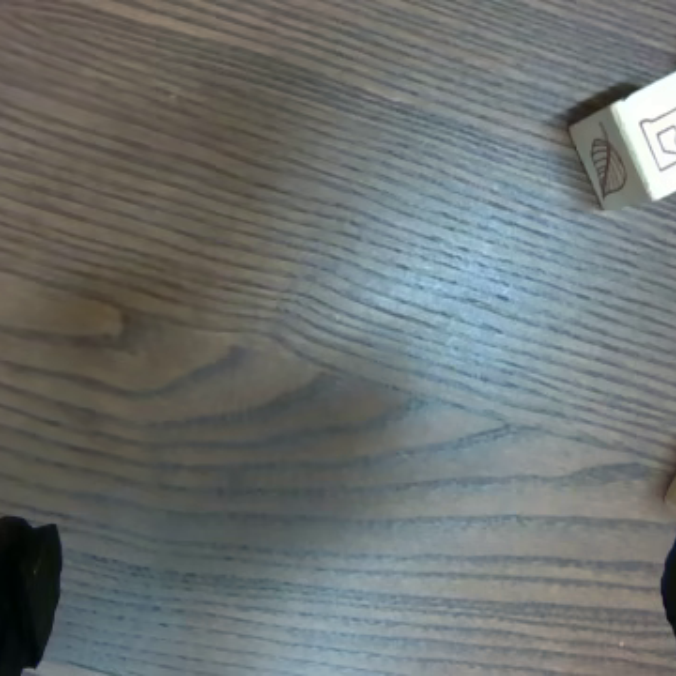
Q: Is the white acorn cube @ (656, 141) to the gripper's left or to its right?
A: Right, no doubt.
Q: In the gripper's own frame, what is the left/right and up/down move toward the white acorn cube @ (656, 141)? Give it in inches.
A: Move the gripper 3.6 inches right and 1.8 inches up.
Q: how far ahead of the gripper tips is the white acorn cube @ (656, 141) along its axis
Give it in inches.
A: Around 4.3 inches forward.
